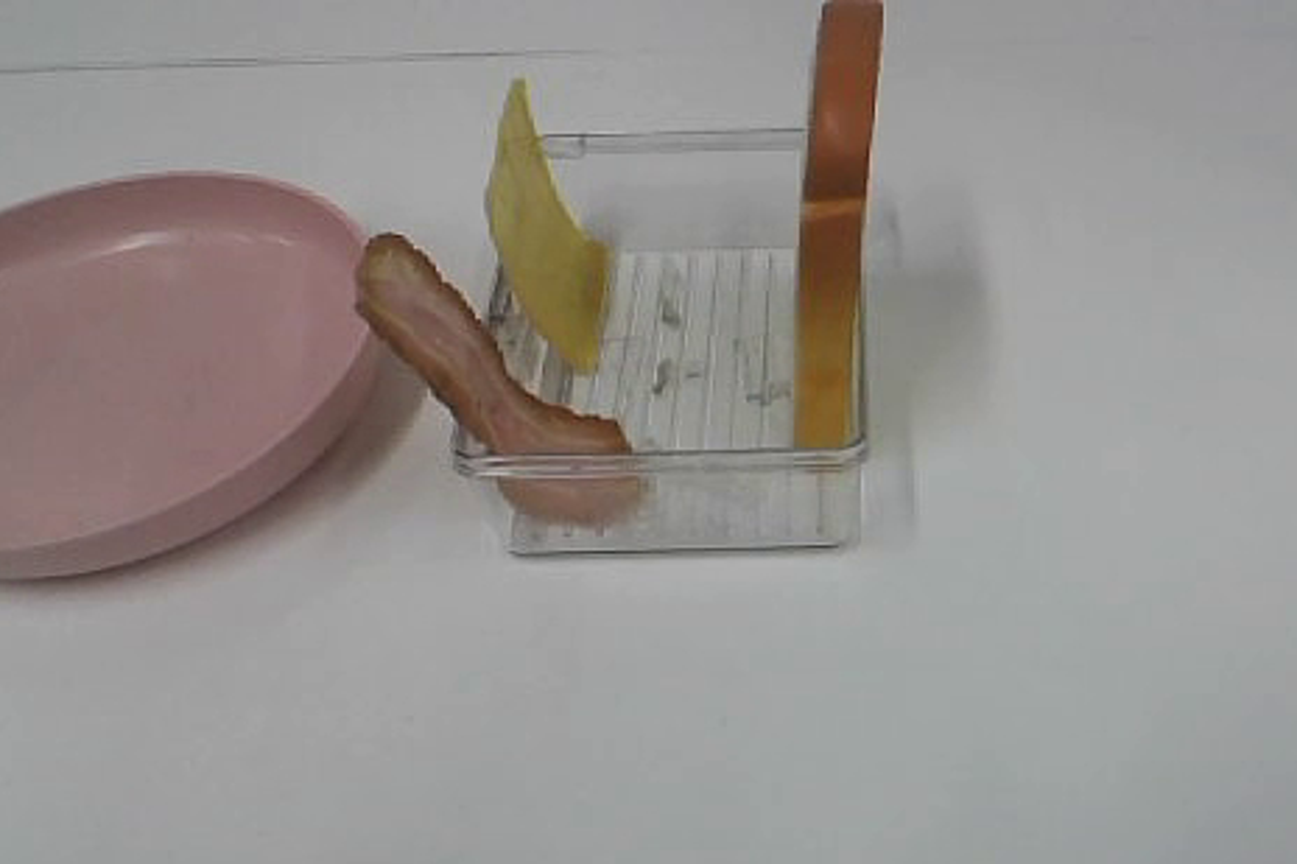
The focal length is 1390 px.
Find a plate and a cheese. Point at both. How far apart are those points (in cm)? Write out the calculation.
Plate: pixel (127, 367), depth ≈ 53.8 cm
Cheese: pixel (546, 236), depth ≈ 52.7 cm
Gap across the image ≈ 16.9 cm
Depth gap = 53.8 − 52.7 = 1.1 cm
Distance = √(gap across the image² + depth gap²) = √(16.9² + 1.1²) = 16.9 cm
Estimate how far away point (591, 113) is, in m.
0.66
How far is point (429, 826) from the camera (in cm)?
40.9
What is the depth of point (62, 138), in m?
0.66
